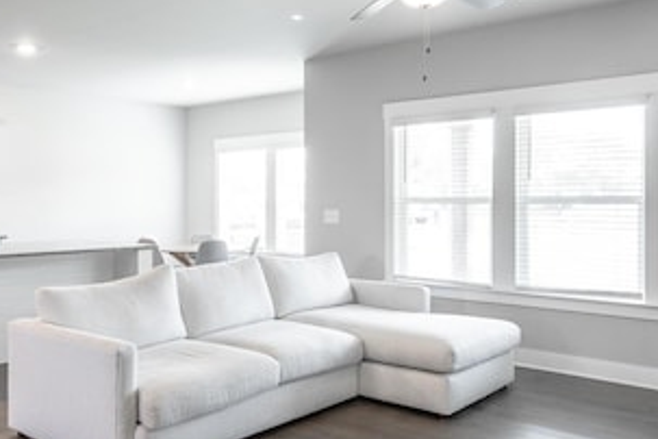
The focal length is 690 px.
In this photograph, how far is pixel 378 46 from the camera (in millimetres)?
6445

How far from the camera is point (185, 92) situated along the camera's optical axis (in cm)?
858

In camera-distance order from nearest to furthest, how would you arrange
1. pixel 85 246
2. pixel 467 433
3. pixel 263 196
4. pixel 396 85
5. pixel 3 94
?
pixel 467 433, pixel 85 246, pixel 396 85, pixel 3 94, pixel 263 196

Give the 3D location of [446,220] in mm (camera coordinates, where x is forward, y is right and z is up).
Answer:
(6218, 973, 0)

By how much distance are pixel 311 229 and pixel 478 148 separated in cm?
182

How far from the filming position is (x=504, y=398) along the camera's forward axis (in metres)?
4.85

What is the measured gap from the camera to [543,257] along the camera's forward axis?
576 cm

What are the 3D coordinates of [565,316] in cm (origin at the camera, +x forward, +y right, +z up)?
(564, 174, -72)

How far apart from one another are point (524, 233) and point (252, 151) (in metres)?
4.46

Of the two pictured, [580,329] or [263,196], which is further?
[263,196]

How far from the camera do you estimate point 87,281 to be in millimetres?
5528

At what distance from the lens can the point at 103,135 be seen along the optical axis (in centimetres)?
876

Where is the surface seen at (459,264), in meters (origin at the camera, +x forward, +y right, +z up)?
(6.15, 1.07, -0.37)

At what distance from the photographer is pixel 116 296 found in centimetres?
377

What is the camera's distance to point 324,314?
198 inches

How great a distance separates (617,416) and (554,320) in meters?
1.19

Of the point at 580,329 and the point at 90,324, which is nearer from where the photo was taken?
the point at 90,324

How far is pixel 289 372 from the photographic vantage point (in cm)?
393

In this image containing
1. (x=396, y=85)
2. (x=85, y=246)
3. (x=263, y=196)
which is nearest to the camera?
(x=85, y=246)

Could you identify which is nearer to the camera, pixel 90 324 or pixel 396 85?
pixel 90 324

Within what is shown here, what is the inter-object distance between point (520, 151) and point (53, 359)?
4.02m

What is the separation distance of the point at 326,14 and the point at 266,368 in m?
2.84

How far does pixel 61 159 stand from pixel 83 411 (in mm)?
5791
